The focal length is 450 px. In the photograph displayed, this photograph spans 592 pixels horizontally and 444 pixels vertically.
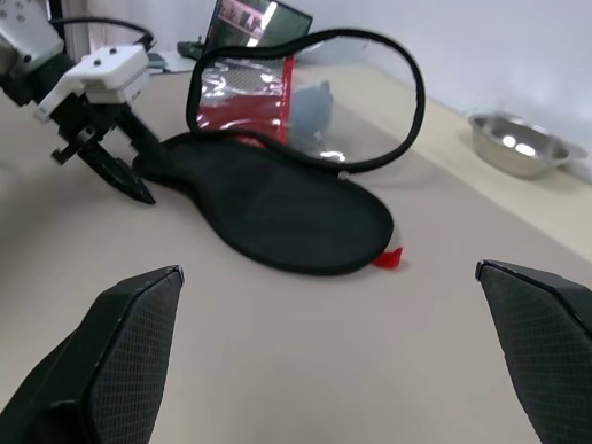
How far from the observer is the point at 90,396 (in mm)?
58

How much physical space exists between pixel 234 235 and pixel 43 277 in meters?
0.15

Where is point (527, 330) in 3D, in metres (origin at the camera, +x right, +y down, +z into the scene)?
(0.044, 0.021, 0.085)

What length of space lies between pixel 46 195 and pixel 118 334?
37.7 cm

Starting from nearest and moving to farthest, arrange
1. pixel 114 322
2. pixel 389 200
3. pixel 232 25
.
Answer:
pixel 114 322, pixel 389 200, pixel 232 25

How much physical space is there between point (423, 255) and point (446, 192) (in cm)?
13.5

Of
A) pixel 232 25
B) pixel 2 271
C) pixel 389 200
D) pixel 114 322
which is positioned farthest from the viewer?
pixel 232 25

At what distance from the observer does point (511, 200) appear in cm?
53.5

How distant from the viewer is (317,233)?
40.0cm

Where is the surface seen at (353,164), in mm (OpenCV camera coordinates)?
(64, -63, 504)

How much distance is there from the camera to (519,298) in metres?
0.09

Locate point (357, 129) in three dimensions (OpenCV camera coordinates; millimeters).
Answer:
(83, -125, 619)

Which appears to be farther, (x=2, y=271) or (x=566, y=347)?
(x=2, y=271)

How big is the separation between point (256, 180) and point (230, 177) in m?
0.03

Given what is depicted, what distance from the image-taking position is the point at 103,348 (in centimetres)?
6.5

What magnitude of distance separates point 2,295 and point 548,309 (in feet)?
1.10

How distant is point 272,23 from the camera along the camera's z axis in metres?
0.89

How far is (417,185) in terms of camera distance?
20.47 inches

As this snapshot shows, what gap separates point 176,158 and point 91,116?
0.11 meters

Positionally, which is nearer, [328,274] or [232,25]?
[328,274]

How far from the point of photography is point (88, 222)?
37.4 cm

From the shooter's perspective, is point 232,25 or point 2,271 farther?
point 232,25

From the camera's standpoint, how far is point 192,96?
1.698ft
